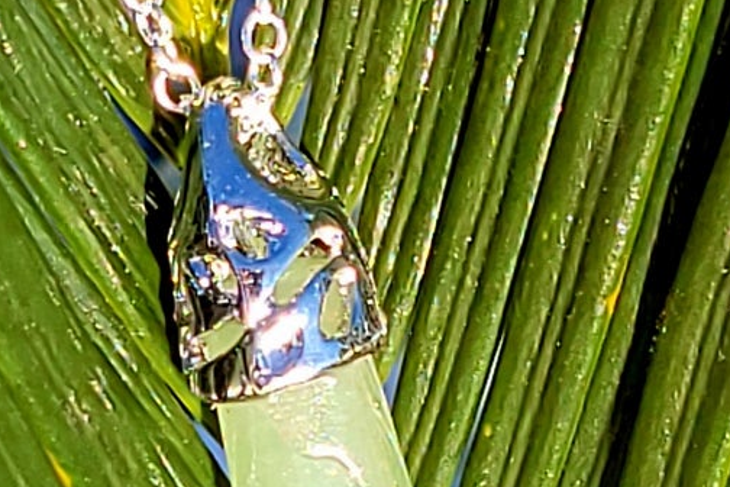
### Give me the depth of the silver pendant cap.
A. 16.1 cm B. 7.8 cm
A

### Give me the depth of the spot at (527, 219).
A. 16.2 cm B. 22.9 cm
A

### Give me the depth of the spot at (477, 99).
A. 6.9 cm B. 10.6 cm C. 16.4 cm
C

### Give me the depth of the spot at (490, 380).
A. 16.5 cm B. 24.0 cm
A

